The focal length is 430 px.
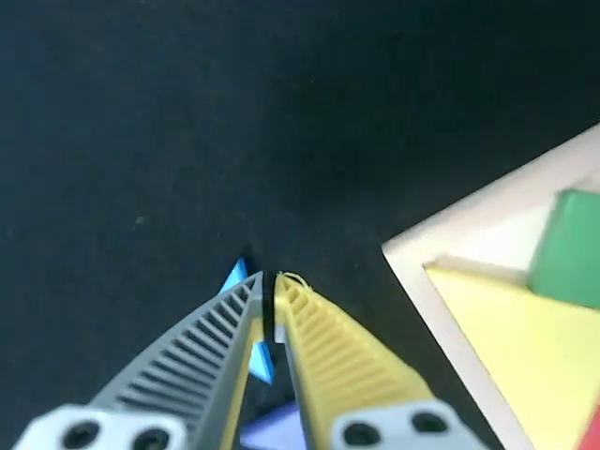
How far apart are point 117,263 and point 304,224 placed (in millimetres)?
73

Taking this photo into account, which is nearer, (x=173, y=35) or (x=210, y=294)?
(x=173, y=35)

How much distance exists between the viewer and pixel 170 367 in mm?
89

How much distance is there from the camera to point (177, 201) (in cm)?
15.1

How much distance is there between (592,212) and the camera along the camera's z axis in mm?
131

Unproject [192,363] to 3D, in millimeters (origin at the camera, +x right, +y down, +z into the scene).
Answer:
(-20, 30, 90)

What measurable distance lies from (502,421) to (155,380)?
129 mm

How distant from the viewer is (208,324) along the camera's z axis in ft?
0.337

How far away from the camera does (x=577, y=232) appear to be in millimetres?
133

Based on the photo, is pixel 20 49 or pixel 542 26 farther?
pixel 20 49

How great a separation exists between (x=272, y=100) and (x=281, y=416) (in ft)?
0.383

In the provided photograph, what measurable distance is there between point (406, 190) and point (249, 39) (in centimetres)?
6.9

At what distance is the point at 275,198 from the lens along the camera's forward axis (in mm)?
146

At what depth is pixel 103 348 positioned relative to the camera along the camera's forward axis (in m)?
0.170

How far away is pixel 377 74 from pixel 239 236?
7.0 centimetres

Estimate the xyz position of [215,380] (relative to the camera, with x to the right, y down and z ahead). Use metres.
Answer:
(-0.015, 0.032, 0.086)

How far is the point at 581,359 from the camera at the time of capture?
0.142 meters

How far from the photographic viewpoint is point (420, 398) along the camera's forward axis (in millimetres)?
82

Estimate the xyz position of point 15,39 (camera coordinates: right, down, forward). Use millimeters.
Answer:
(-93, -61, 144)

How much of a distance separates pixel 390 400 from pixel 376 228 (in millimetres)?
69
